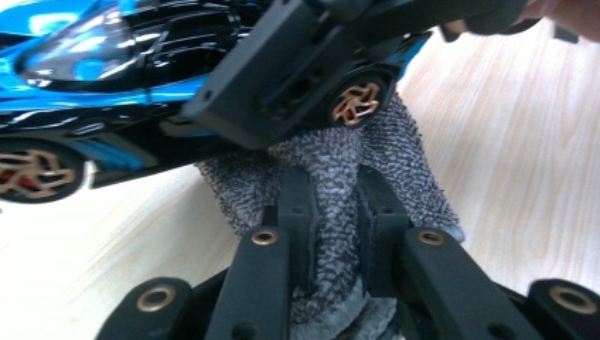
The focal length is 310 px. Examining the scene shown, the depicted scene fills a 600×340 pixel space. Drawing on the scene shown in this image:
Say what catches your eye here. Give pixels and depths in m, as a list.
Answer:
- grey cloth (395, 163): 0.099 m

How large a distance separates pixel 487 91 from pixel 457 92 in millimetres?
27

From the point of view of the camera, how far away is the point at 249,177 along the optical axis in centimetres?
10.3

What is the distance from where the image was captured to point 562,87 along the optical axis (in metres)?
0.261

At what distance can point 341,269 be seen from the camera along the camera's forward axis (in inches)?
3.10

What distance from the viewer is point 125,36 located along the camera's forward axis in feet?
0.270

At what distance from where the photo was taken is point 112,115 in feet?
0.236

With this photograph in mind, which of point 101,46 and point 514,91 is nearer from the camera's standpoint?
point 101,46

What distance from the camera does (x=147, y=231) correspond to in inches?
6.71

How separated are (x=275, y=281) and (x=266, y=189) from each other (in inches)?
1.80

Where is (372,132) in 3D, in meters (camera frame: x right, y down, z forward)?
(0.024, -0.013, 0.102)

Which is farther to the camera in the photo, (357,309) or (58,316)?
(58,316)

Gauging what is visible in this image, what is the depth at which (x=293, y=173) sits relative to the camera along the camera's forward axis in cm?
9.3

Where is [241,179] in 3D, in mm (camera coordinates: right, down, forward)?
(-20, 3, 104)

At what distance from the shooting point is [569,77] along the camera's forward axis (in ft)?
0.883

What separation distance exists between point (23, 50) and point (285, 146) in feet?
0.249

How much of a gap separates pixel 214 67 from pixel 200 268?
4.55 inches

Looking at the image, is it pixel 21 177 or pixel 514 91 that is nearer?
pixel 21 177
